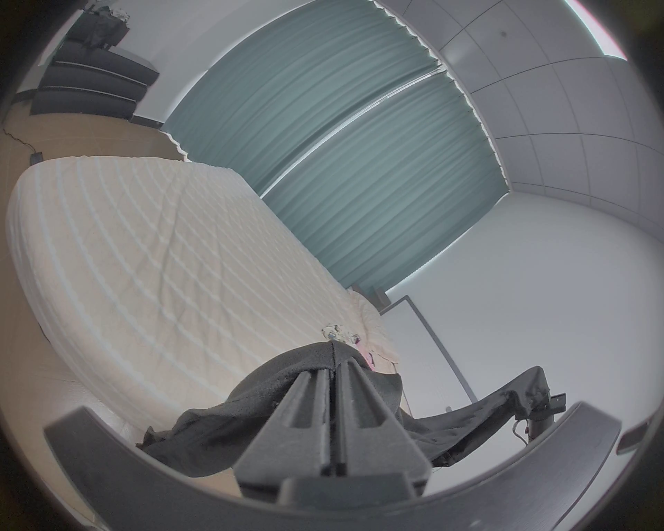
<question>Depth estimate for the surface at (288, 260), please.
a) 110cm
b) 61cm
c) 34cm</question>
<answer>a) 110cm</answer>
<question>Of the surface at (474, 354) and the surface at (244, 309), which sits deeper in the scene?
a) the surface at (244, 309)
b) the surface at (474, 354)</question>
<answer>b) the surface at (474, 354)</answer>
<question>Tell me if the surface at (320, 141) is farther away than the surface at (256, 318).
a) Yes
b) No</question>
<answer>a) Yes</answer>
<question>The surface at (413, 247) closer than 300cm to the lens?
a) Yes
b) No</question>
<answer>a) Yes</answer>
<question>Is the surface at (178, 209) less than 90cm from the camera?
a) No
b) Yes</question>
<answer>b) Yes</answer>
